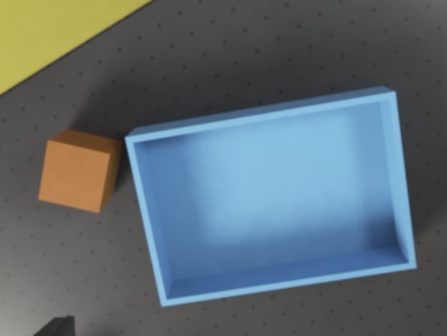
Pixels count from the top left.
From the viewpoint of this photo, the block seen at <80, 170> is 31.7 cm away.
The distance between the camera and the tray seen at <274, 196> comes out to 34.7 cm.
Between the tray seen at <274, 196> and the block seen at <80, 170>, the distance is 11.0 cm.
